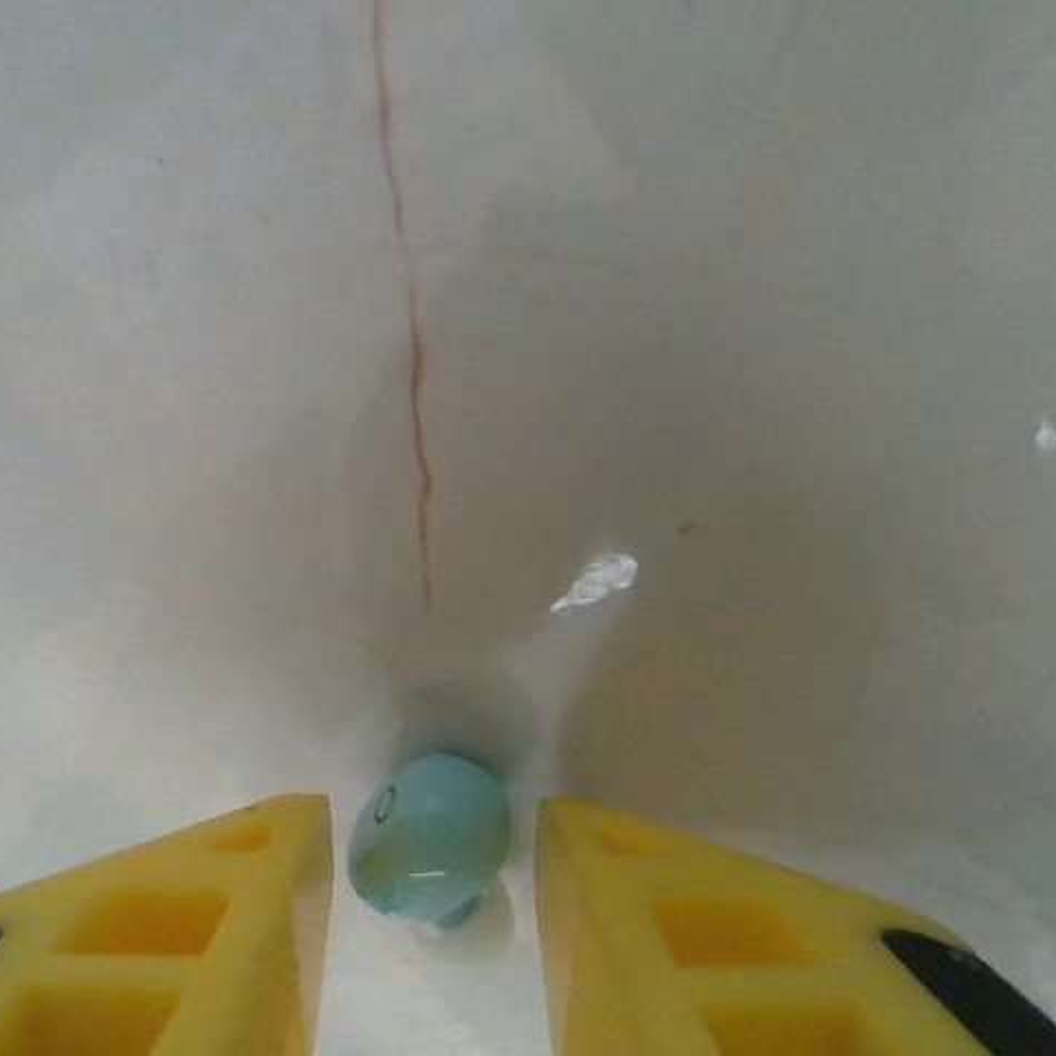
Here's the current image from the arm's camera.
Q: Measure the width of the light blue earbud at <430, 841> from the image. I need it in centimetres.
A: Side to side, the width of the light blue earbud at <430, 841> is about 1.6 cm.
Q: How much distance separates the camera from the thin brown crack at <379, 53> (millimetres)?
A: The thin brown crack at <379, 53> sits 62 mm from the camera.
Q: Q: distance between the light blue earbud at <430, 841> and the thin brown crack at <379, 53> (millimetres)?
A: Straight-line distance, the light blue earbud at <430, 841> to the thin brown crack at <379, 53>: 73 mm.
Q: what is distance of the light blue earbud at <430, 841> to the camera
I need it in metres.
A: The light blue earbud at <430, 841> sits 0.090 m from the camera.
